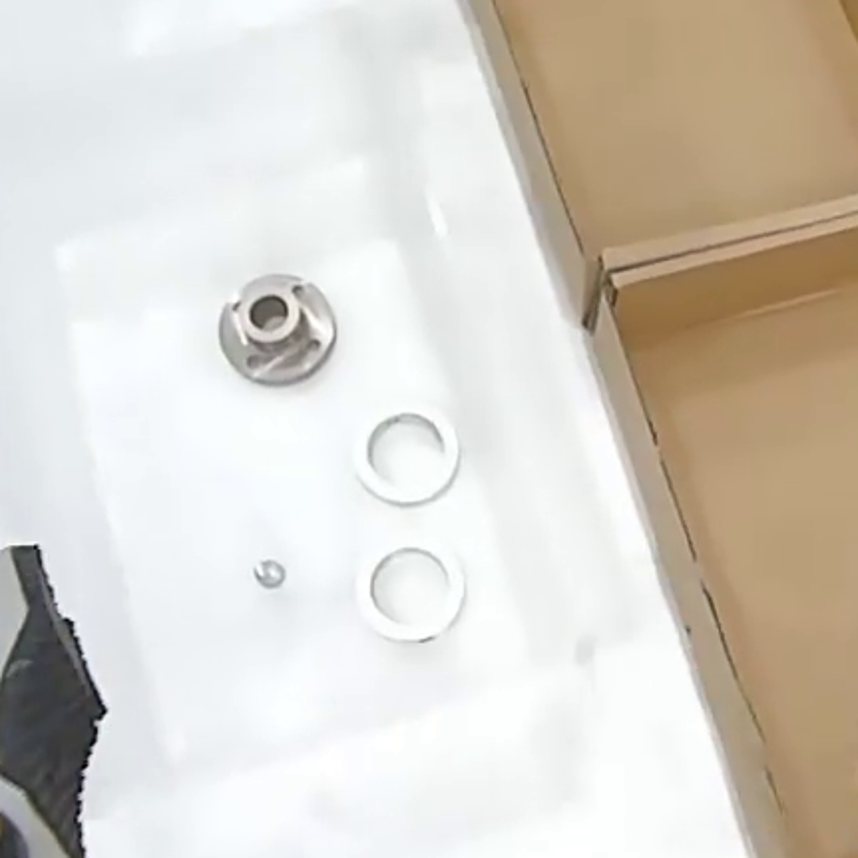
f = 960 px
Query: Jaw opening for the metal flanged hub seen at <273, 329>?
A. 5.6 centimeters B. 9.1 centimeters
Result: A
